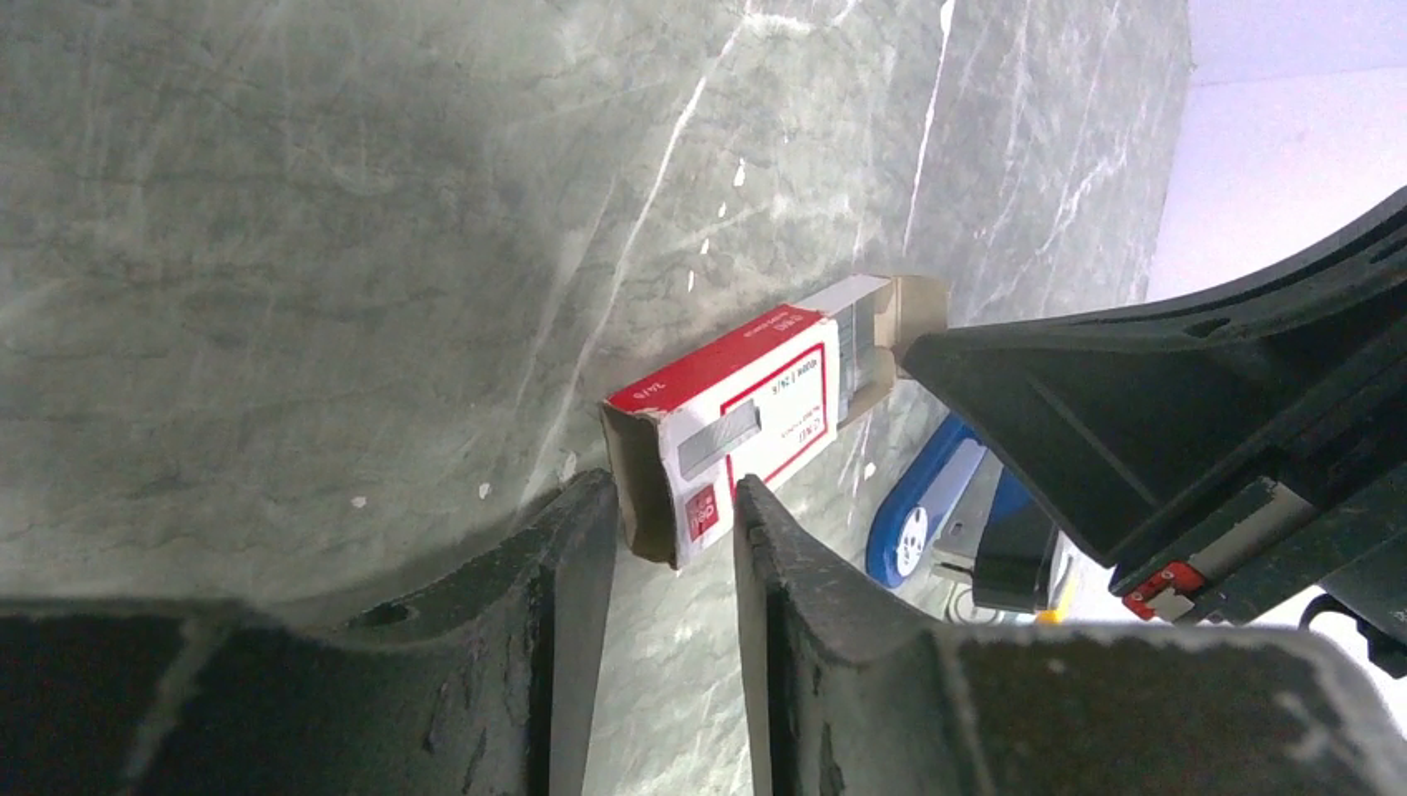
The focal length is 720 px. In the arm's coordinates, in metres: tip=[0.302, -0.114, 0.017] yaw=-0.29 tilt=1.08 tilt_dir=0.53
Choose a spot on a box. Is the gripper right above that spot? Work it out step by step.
Box: at (740, 410)
Spot straight below the gripper: (672, 486)
Gap right in the picture ≈ 0.019 m
Gap up in the picture ≈ 0.013 m
Picture right, in the arm's axes = (cos(yaw), sin(yaw)) = (cos(-0.29), sin(-0.29)) = (0.958, -0.286)
Picture up, in the arm's axes = (-sin(yaw), cos(yaw)) = (0.286, 0.958)
Move = gap right × picture right + gap up × picture up = 0.019 × (0.958, -0.286) + 0.013 × (0.286, 0.958) = (0.022, 0.007) m
New position = tip + move = (0.302, -0.114) + (0.022, 0.007) = (0.324, -0.107) m
Distance to move = √(0.022² + 0.007²) = 0.023 m
Lined up (within 0.02 m)? 0.023 ≥ 0.02, so no
